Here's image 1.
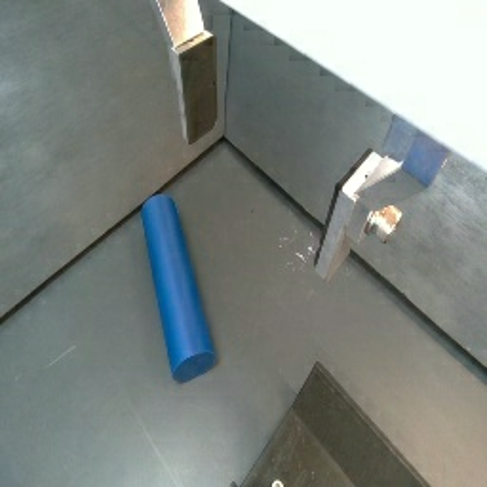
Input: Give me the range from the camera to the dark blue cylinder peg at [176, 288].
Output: 279 mm
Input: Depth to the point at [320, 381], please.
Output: 246 mm
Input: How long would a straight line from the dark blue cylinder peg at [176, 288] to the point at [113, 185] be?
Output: 142 mm
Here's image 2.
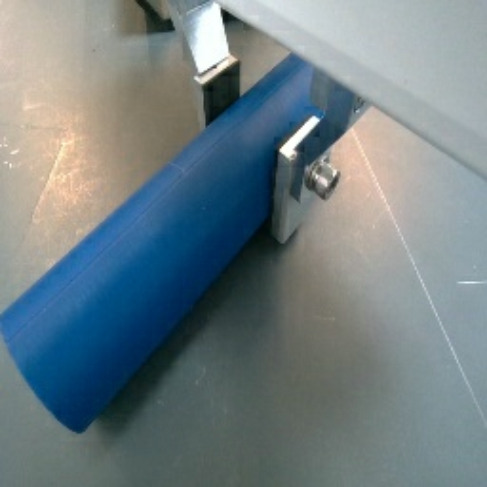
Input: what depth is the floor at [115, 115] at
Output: 178 mm
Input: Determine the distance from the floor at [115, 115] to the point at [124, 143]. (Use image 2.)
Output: 20 mm
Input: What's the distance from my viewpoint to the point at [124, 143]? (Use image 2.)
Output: 169 mm
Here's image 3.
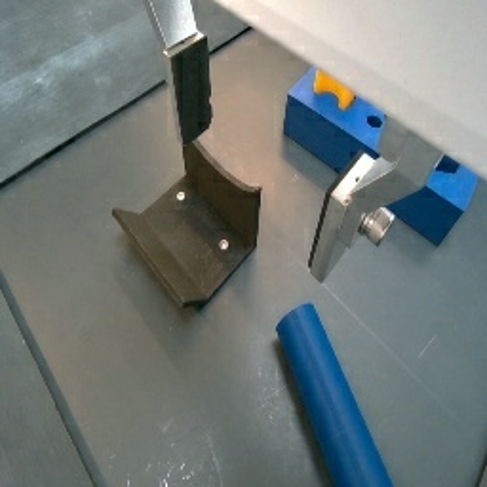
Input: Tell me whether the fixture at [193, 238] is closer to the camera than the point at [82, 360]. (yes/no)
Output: no
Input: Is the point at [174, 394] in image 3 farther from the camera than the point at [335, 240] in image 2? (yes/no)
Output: yes
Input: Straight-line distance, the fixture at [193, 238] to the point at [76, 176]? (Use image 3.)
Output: 180 mm
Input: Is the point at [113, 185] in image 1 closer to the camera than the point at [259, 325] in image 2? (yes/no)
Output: no
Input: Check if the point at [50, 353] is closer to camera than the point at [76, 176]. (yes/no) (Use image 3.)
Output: yes
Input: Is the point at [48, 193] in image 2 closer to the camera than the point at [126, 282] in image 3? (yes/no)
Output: yes
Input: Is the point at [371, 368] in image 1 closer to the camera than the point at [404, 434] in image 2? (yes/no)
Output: no
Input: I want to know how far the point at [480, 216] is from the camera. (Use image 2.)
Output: 152 mm
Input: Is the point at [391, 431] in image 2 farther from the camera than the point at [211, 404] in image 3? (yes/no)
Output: no
